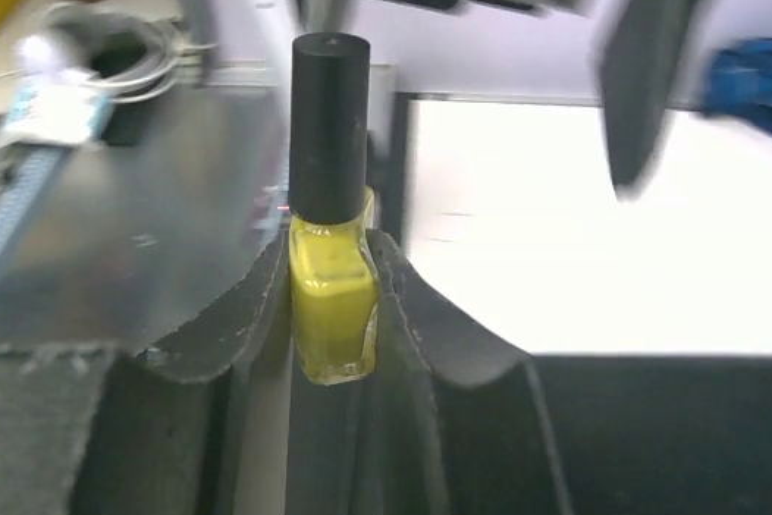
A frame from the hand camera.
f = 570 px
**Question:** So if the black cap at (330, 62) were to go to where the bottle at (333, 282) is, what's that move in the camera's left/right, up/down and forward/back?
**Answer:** right 0 millimeters / down 39 millimeters / forward 9 millimeters

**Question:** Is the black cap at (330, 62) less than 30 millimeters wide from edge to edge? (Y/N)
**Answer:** Y

